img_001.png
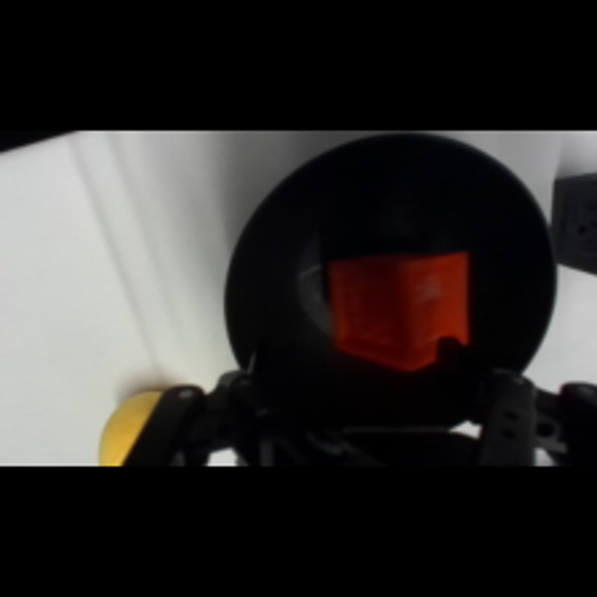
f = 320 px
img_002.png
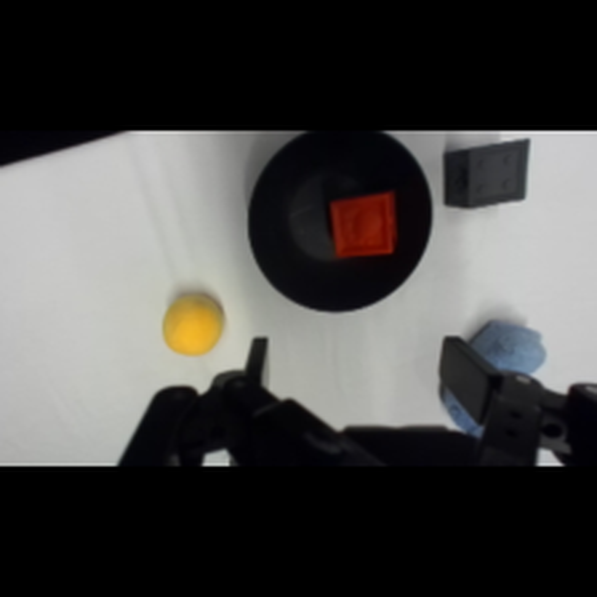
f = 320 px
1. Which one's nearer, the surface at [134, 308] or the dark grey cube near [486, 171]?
dark grey cube near [486, 171]
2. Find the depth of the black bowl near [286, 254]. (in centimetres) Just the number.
37.1
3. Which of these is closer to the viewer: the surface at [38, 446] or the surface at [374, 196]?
surface at [374, 196]
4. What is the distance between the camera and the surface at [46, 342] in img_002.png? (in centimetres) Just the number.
41.4
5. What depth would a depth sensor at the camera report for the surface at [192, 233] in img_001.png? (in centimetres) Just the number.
22.2
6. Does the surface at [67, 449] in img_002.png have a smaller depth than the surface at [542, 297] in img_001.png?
no
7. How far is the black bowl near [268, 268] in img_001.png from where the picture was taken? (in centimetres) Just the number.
20.5
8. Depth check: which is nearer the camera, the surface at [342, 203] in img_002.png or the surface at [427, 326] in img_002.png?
surface at [342, 203] in img_002.png
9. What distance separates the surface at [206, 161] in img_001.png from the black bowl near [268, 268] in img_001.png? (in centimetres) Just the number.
8.0
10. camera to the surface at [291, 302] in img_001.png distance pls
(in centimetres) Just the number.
23.1
